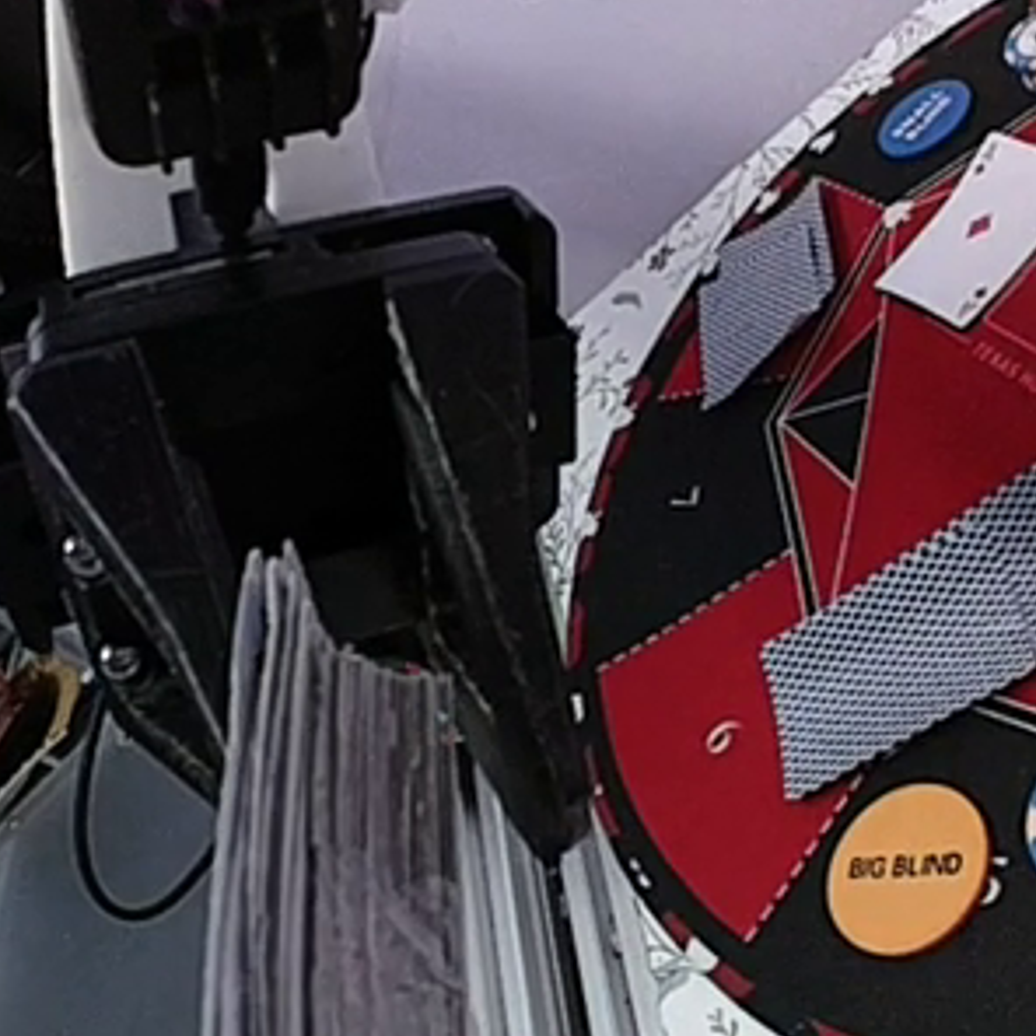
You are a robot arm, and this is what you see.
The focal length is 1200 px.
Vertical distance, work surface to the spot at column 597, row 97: 2.2 inches
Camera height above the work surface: 10.8 inches
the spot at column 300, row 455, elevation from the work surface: 8.3 inches
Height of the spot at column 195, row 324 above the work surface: 9.4 inches
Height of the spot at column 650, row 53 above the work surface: 2.1 inches
